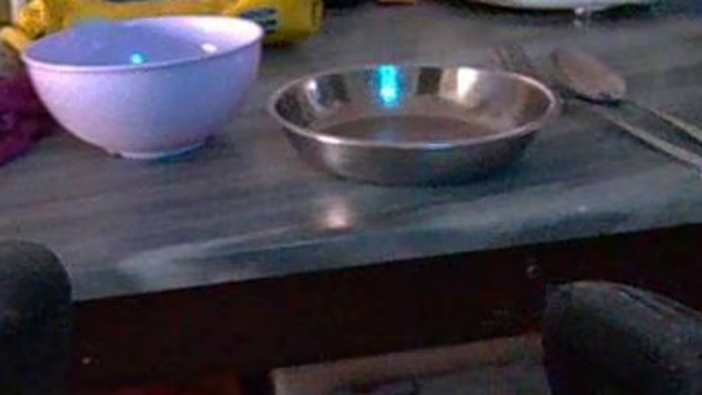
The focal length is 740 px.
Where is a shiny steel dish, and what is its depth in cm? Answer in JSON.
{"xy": [382, 122], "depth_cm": 44.4}
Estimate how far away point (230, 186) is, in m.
0.389
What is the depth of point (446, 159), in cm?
34.7
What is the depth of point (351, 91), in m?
0.461
